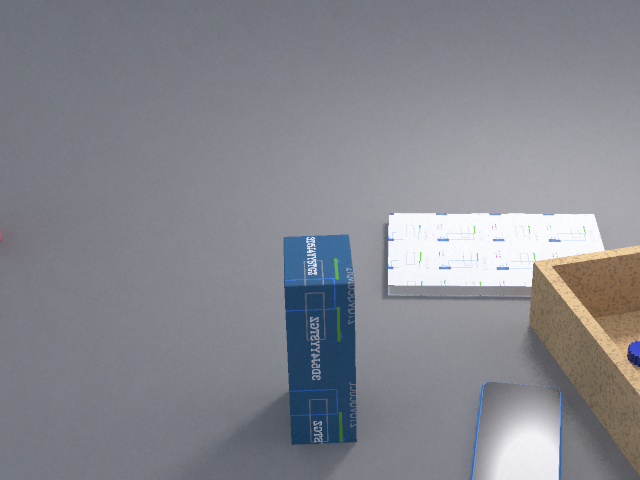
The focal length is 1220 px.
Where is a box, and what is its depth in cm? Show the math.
Position in the image: (320, 338)
Edge pixels: (317, 236), (325, 442)
Span in pixels = sqrt((325 - 317)^2 + (442 - 236)^2) = 206 px
Real span ≈ 18.7 cm
Distance from the camera = focal length * real span / span in pixels = 1220 * 18.7 / 206 = 110.7 cm
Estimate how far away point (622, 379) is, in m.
1.069
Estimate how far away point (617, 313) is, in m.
1.280
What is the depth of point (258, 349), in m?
1.246
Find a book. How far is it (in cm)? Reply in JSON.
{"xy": [480, 251], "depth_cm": 138.1}
